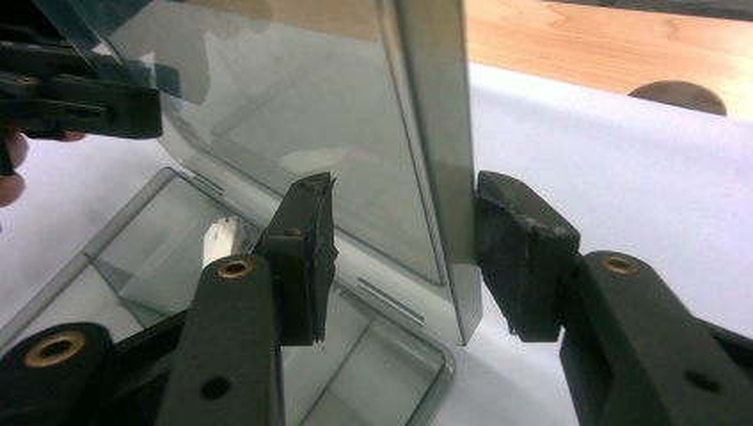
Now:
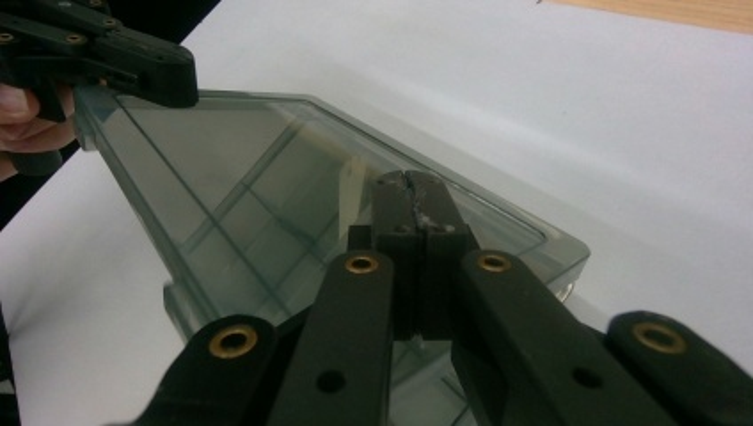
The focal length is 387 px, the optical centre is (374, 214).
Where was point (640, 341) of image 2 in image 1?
on the gripper
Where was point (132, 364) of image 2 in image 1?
out of view
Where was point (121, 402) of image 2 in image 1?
out of view
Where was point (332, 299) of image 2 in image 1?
on the gripper
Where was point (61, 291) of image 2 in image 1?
out of view
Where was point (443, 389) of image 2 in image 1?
out of view
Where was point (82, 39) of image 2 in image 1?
moved
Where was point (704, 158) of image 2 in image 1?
[584, 212]
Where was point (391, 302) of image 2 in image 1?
on the gripper
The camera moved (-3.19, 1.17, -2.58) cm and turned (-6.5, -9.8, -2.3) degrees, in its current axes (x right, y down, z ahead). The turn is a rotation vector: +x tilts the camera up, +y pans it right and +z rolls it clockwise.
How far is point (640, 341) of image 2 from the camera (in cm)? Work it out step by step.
Same point in image 1: it moves with the camera, so can't triangulate
Depth by eye ≈ 5.8 cm
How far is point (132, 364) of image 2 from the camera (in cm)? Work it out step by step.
Same point in image 1: out of view, so can't triangulate
Depth by eye ≈ 28.2 cm
